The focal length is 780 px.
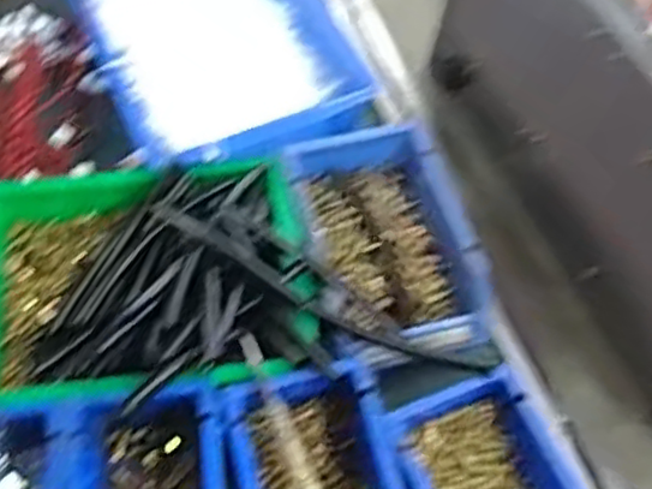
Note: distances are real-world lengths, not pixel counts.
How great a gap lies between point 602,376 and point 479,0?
318 mm

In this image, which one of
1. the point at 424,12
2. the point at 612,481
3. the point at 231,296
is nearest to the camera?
the point at 231,296

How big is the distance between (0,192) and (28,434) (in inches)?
7.38

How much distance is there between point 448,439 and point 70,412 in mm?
260

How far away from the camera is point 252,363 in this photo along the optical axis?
53.3 centimetres

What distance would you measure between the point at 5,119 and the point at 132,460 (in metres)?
0.335

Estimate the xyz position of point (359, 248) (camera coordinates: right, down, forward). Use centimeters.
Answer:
(2.5, 0.1, 62.7)

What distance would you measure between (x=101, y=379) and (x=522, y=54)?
41.4cm

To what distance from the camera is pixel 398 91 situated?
776 millimetres

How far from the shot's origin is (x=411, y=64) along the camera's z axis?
80.6 centimetres

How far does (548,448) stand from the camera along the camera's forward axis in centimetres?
54.7

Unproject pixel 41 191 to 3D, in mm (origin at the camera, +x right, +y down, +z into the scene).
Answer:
(-233, -43, 616)

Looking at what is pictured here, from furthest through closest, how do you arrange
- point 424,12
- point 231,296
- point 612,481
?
point 424,12 → point 612,481 → point 231,296

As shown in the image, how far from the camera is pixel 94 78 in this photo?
0.719 meters

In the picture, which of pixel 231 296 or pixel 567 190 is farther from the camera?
pixel 567 190

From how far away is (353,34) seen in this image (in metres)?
0.800

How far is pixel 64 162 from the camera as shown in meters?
0.689

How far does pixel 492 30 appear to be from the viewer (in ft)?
2.139

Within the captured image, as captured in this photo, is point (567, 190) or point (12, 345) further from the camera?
point (567, 190)

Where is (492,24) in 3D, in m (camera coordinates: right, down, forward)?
(0.138, -0.184, 0.647)

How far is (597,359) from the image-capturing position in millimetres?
655

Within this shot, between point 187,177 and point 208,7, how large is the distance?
227 mm

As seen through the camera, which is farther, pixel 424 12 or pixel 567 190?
pixel 424 12
